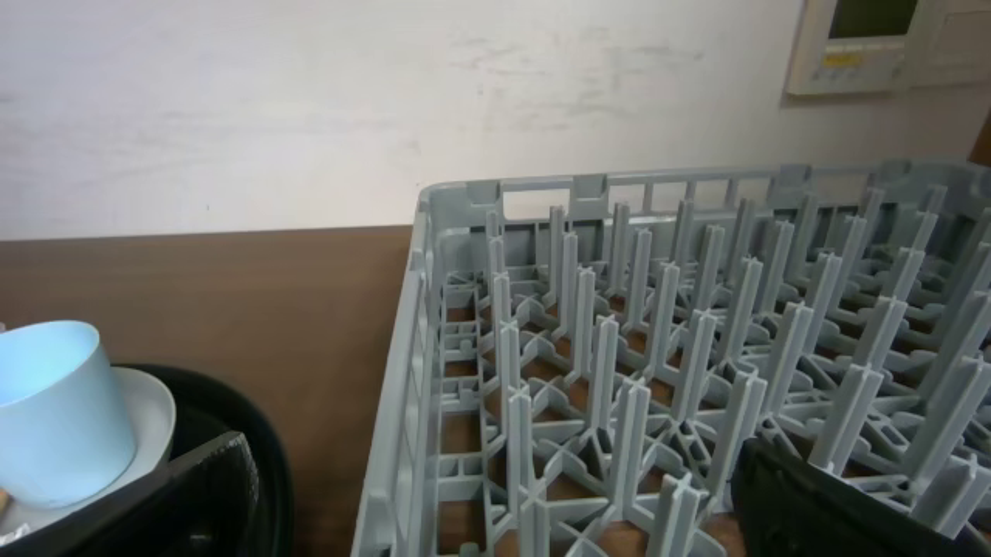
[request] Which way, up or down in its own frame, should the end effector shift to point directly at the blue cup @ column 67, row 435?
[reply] Down
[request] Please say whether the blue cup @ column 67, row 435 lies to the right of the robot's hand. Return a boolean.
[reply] False
